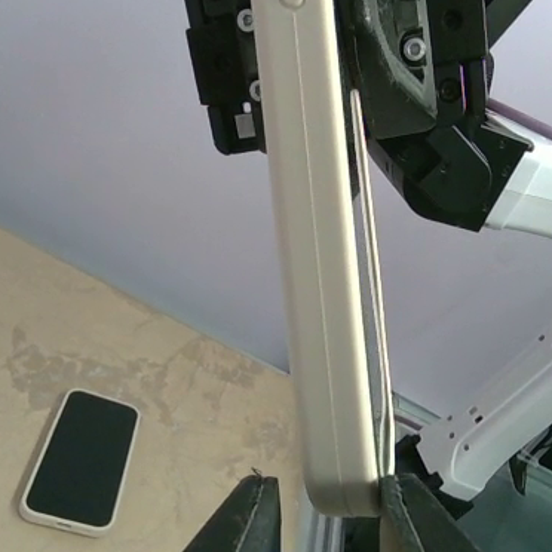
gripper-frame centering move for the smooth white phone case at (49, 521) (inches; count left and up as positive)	8.6, -11.2
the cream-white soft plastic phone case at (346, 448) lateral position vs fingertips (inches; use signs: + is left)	-0.1
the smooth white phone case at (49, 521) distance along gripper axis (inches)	10.4
